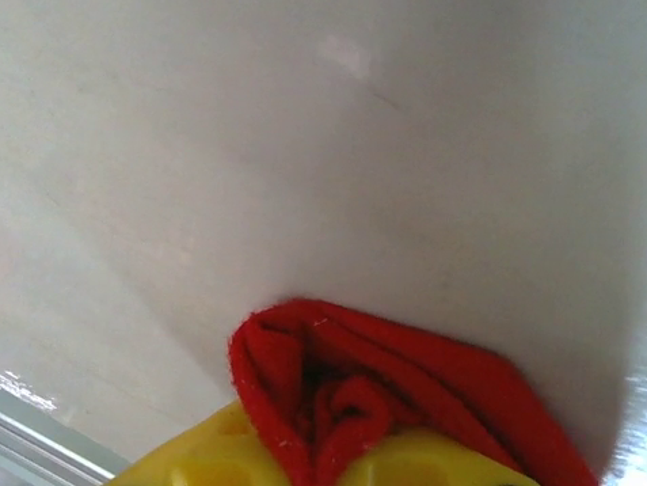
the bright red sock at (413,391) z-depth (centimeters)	8.0
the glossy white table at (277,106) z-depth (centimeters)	6.2
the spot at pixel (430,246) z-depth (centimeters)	6.8
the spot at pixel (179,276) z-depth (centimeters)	9.3
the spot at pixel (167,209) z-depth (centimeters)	8.2
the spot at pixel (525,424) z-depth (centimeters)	7.9
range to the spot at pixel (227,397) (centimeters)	11.8
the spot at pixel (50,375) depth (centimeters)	15.1
